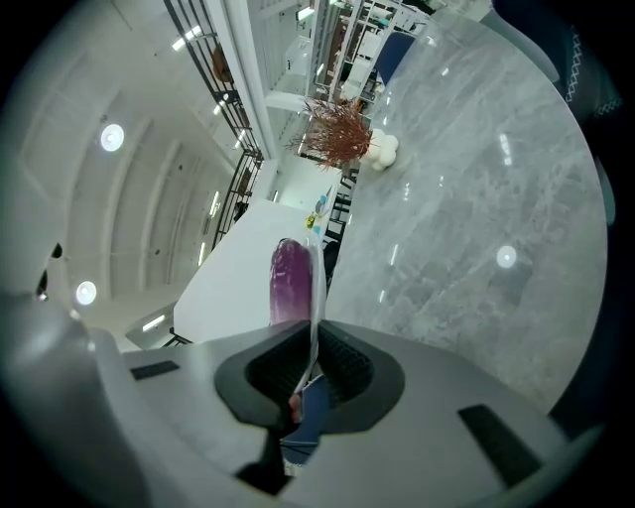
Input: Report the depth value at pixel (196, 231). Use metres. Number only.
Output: 5.88
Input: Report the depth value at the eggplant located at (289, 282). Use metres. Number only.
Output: 0.14
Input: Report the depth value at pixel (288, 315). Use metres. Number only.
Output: 0.13
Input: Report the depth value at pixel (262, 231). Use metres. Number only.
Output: 3.12
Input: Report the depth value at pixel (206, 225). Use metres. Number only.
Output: 6.33
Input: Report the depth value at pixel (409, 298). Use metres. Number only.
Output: 0.20
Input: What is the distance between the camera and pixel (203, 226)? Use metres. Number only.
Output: 6.23
